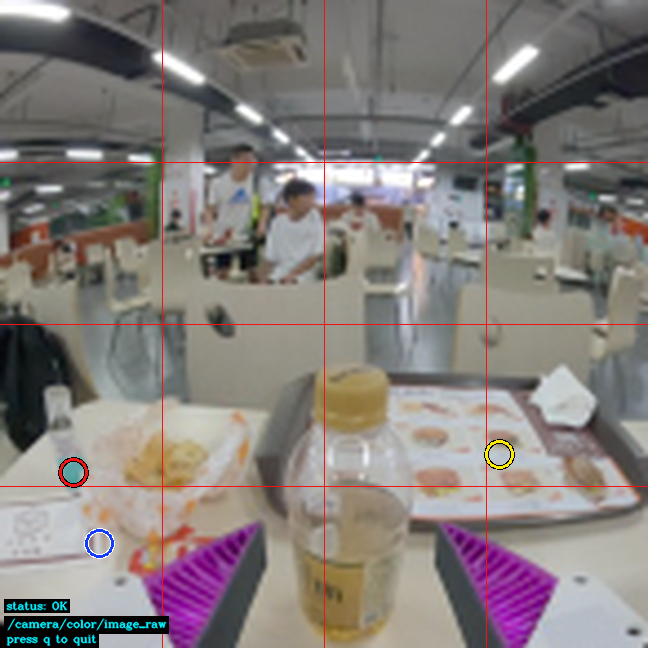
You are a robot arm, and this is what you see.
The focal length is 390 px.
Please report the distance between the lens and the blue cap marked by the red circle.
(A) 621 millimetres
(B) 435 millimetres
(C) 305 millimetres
(C) 305 millimetres

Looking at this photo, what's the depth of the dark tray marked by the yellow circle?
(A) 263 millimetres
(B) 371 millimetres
(B) 371 millimetres

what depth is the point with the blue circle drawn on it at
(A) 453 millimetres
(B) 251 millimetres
(B) 251 millimetres

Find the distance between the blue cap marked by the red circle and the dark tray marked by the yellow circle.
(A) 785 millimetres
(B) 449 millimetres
(B) 449 millimetres

